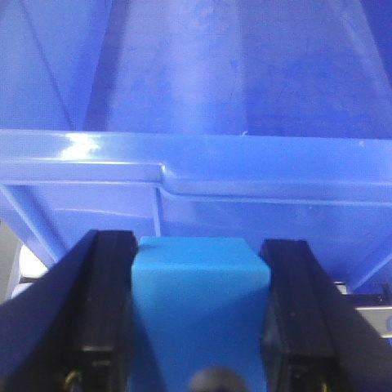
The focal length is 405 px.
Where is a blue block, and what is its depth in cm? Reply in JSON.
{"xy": [201, 314], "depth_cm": 9.9}
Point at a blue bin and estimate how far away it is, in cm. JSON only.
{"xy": [196, 167], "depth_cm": 16.2}
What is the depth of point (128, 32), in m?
0.464
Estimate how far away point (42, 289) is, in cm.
8.4
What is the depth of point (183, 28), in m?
0.471
